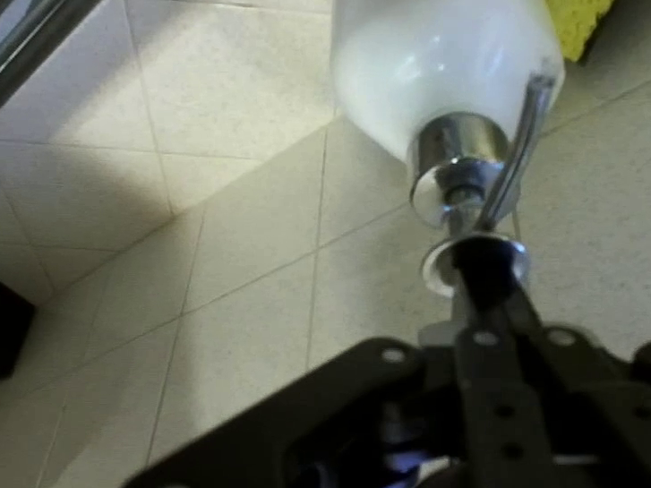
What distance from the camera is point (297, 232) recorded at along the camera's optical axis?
36.0 centimetres

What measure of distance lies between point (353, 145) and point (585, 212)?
0.159 meters

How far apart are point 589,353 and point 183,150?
0.336 m

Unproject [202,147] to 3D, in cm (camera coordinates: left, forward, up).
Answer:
(7.6, 41.3, 6.0)

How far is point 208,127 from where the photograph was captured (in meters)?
0.400

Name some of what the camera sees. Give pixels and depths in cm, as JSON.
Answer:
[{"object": "bottle", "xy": [441, 35], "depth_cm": 18.4}]

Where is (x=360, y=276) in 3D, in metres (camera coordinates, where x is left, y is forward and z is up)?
(-0.017, 0.308, -0.015)

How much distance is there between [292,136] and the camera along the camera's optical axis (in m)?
0.403

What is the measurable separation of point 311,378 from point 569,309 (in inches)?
5.37

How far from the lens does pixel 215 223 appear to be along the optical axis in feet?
1.412

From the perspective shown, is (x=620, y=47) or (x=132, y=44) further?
(x=132, y=44)

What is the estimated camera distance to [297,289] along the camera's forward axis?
13.18 inches

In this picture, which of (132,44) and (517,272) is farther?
(132,44)

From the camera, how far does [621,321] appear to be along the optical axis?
0.204 meters

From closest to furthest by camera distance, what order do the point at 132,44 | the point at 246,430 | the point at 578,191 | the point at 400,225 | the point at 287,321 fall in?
the point at 246,430
the point at 578,191
the point at 400,225
the point at 287,321
the point at 132,44

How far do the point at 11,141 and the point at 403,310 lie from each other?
282mm

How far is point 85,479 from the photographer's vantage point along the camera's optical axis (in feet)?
1.259

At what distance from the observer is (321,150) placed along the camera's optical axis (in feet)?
1.261
